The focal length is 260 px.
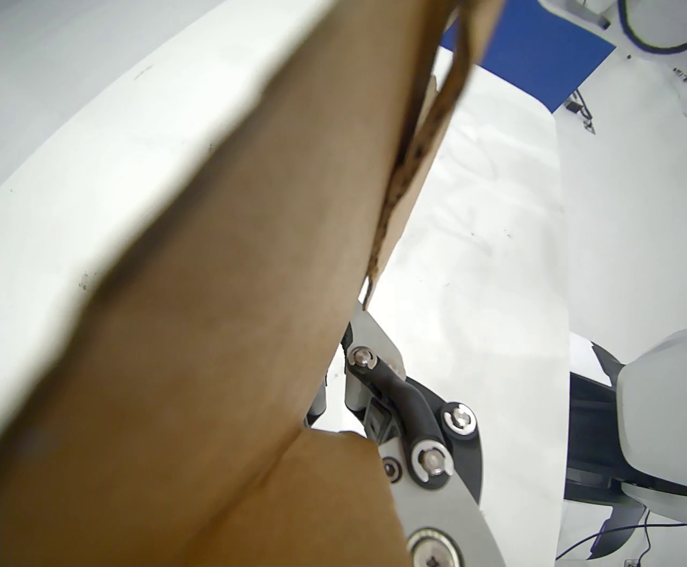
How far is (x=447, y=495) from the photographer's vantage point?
0.06 m

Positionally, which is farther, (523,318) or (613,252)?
(613,252)

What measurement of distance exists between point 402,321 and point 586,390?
0.73 m

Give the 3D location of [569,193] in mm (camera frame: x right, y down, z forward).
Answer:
(1628, -665, 1685)

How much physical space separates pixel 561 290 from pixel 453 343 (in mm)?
175

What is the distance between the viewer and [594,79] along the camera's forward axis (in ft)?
7.21

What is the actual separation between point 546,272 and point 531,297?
4.8 cm

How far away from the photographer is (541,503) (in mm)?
212

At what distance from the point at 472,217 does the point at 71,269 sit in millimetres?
401

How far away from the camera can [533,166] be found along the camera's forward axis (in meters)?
0.37

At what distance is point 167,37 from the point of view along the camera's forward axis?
32.8cm

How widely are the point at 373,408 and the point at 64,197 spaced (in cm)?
30.9

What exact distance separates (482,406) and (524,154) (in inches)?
14.66

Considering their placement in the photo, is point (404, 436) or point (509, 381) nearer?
point (404, 436)

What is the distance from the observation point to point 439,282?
0.27 metres

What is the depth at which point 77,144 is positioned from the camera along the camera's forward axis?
23.2cm

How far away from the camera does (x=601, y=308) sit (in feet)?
4.62

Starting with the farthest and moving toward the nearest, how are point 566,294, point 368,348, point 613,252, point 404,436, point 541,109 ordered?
point 613,252 → point 541,109 → point 566,294 → point 368,348 → point 404,436

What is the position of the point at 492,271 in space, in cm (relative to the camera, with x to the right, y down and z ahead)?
(17.8, -2.0, 28.5)

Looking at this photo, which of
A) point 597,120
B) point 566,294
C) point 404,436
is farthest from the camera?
point 597,120

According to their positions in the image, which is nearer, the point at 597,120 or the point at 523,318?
the point at 523,318

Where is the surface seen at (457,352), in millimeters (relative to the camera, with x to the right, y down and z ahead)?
(118, 60, 244)

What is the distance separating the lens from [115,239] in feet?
0.69
